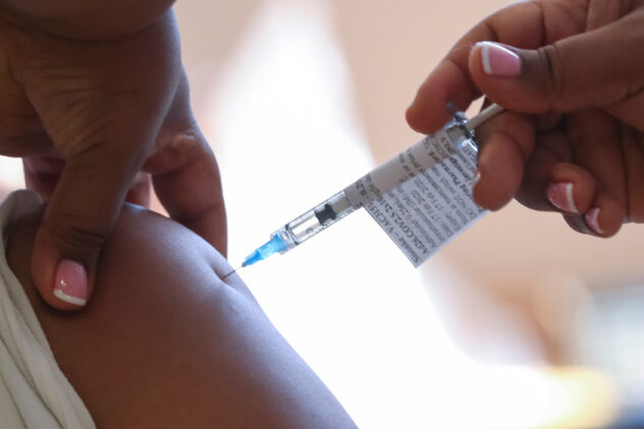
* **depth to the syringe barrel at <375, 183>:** 13.5 in
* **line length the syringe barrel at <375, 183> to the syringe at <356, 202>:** 0.4 in
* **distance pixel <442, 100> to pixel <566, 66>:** 1.8 in
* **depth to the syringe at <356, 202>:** 13.8 in
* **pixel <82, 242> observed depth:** 12.7 in
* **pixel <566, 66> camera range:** 12.4 in
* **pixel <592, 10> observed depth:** 13.7 in
